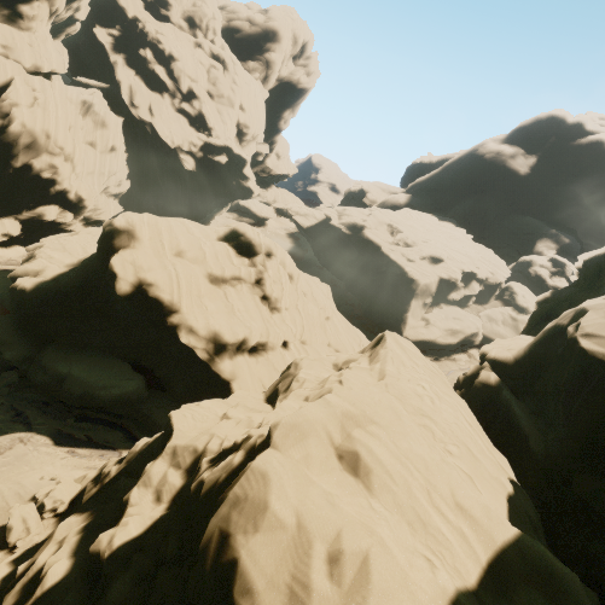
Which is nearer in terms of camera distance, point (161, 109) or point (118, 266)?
point (118, 266)

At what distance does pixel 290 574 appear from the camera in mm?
7415

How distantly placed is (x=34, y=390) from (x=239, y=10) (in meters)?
83.8

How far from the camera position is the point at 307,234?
65660 millimetres

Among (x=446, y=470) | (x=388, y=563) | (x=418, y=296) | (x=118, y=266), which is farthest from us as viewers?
(x=418, y=296)

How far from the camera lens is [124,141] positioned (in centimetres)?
5308

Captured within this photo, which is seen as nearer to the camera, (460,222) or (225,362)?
(225,362)

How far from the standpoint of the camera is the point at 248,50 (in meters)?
77.4

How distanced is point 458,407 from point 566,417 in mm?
6352

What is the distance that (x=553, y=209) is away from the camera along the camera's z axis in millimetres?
76112

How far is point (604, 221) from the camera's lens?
2892 inches

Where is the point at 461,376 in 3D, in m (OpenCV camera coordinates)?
(10.19, 4.64, 24.50)

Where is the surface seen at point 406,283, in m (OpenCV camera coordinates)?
(13.93, -2.69, 51.27)

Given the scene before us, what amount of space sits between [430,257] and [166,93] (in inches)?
1799

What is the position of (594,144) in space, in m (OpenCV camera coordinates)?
(60.12, -32.66, 77.00)

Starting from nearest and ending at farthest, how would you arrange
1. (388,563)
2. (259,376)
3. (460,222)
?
(388,563) < (259,376) < (460,222)

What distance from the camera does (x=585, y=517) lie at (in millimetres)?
13118

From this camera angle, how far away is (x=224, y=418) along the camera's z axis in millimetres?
14995

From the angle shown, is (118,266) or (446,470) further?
(118,266)

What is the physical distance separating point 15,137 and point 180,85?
1139 inches

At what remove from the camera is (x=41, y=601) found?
1088cm

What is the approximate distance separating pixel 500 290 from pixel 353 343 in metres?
33.4

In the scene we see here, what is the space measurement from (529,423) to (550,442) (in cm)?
271
